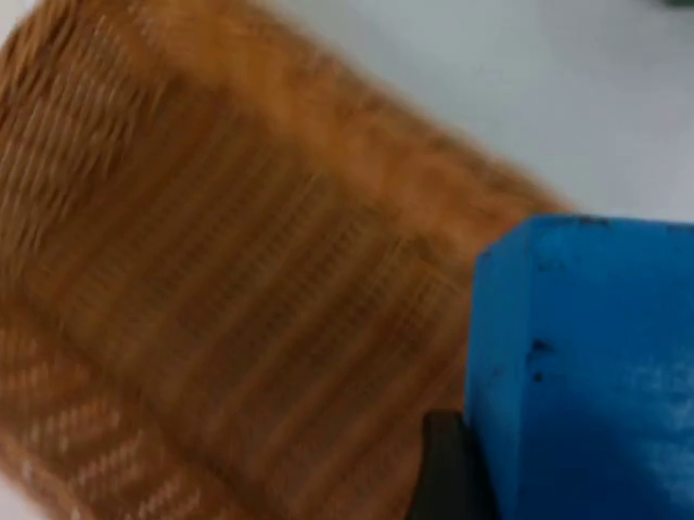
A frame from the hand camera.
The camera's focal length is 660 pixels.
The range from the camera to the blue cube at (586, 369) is 8.2 cm.
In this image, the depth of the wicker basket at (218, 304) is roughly 28.8 cm.
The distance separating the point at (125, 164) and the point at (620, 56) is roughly 22.3 cm.
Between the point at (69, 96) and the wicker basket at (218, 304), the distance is 10.5 cm.
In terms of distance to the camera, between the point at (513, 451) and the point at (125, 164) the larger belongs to the point at (125, 164).
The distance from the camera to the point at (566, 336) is 8.3 cm.
